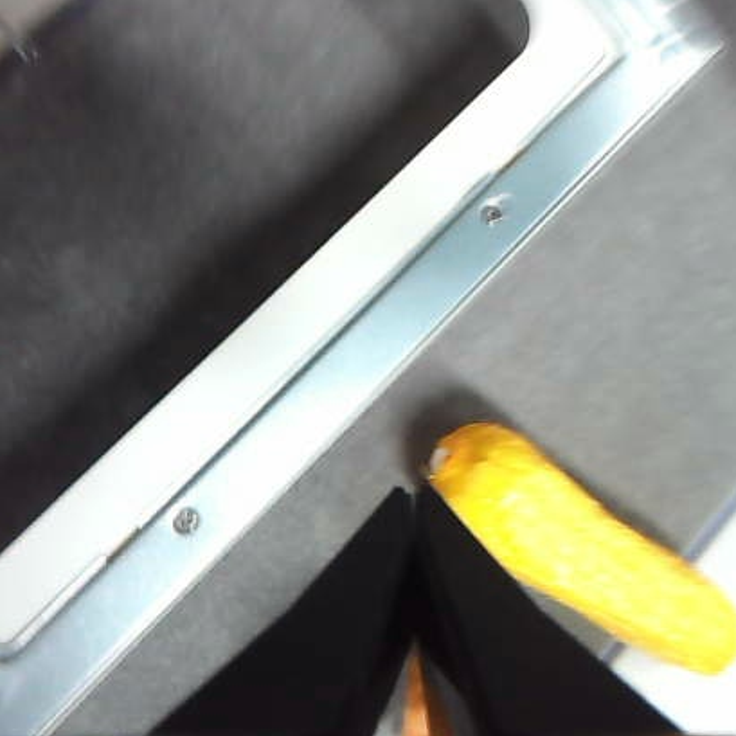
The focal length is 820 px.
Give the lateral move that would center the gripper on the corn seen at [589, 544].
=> It comes to 5.5 cm to the right.
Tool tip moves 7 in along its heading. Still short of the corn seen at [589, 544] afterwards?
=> no
